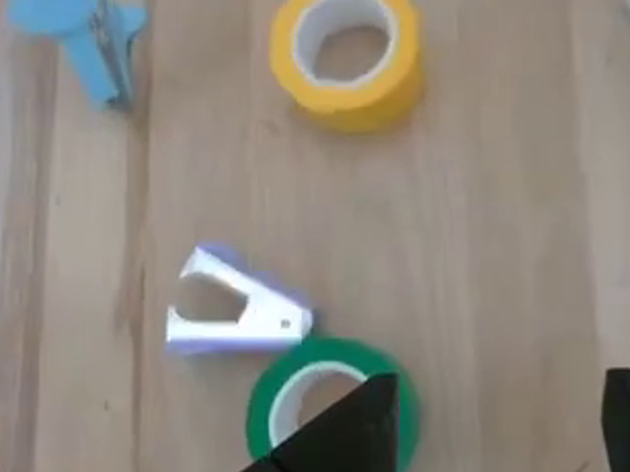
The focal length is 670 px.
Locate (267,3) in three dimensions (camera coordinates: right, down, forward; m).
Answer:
(-0.019, -0.104, 0.313)

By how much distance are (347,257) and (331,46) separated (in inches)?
3.74

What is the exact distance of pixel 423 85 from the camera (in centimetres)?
27.9

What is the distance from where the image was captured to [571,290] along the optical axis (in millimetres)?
243

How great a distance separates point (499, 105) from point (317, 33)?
83mm

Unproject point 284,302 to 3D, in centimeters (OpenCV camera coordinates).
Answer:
(-1.1, 2.6, 26.5)

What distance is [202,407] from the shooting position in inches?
10.94

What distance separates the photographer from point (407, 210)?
0.271 m

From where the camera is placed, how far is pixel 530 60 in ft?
0.886

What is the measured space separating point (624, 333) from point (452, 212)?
0.270ft

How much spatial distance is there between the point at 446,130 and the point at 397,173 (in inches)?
1.07

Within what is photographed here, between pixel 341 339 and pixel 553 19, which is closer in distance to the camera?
pixel 341 339

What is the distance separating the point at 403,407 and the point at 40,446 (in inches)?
6.27

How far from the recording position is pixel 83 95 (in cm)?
33.1

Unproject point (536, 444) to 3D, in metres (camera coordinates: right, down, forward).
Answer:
(0.082, 0.078, 0.234)

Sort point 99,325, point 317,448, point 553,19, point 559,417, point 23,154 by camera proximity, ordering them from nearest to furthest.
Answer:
point 317,448 → point 559,417 → point 553,19 → point 99,325 → point 23,154

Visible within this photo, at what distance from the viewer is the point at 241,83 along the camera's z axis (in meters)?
0.308

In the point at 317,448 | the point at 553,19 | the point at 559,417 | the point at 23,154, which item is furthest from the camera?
the point at 23,154

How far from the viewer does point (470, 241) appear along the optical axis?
0.260 m

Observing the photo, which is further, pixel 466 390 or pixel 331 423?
pixel 466 390

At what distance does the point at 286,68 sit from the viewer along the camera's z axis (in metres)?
0.275

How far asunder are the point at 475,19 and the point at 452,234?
0.094m

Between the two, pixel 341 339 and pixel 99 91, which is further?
pixel 99 91
